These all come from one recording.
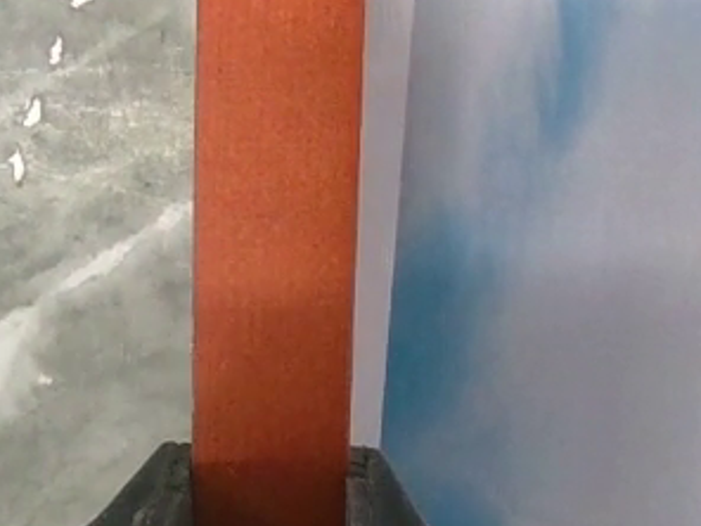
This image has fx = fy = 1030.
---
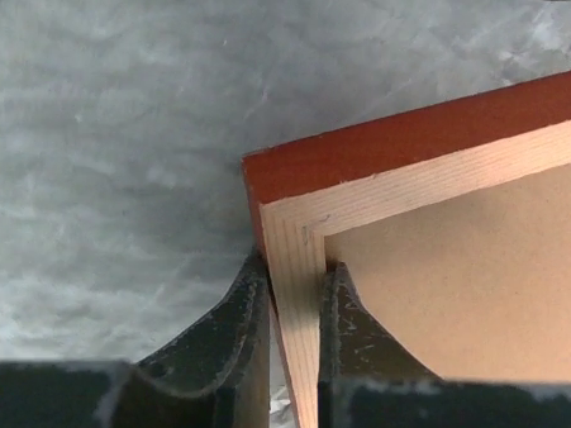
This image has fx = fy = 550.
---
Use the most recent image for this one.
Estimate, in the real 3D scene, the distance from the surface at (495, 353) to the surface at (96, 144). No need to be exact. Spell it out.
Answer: seven inches
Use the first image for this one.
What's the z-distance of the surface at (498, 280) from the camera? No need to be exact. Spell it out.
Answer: seven inches
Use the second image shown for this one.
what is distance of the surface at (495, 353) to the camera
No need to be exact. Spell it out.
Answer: nine inches
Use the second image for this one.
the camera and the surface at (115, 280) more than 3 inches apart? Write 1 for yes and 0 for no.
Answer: 1
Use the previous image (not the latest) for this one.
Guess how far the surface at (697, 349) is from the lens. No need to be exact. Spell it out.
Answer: seven inches
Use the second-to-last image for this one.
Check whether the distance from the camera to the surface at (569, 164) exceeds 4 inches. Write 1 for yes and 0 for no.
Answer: 1
